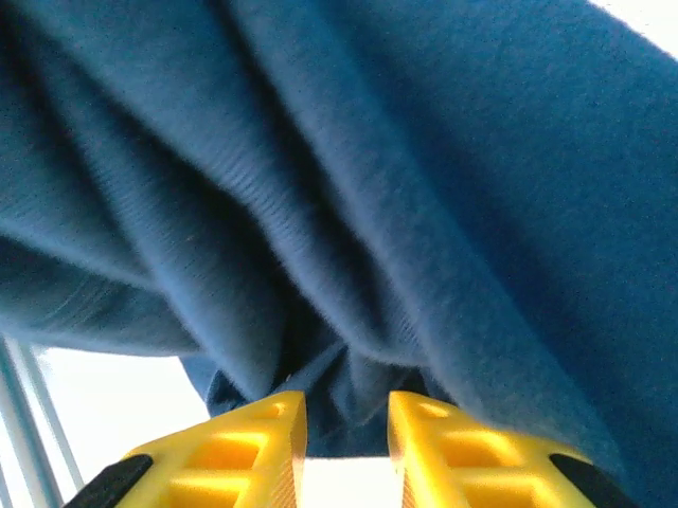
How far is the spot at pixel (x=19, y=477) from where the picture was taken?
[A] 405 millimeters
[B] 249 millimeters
B
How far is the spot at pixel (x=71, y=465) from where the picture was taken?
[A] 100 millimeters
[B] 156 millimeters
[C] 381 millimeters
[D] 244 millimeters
D
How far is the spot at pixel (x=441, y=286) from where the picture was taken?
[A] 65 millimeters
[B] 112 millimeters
A
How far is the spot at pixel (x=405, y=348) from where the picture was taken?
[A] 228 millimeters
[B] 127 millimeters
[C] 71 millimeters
C
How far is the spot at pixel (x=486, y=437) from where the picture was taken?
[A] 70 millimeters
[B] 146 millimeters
A
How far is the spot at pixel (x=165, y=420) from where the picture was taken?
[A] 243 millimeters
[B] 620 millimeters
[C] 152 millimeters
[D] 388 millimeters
A
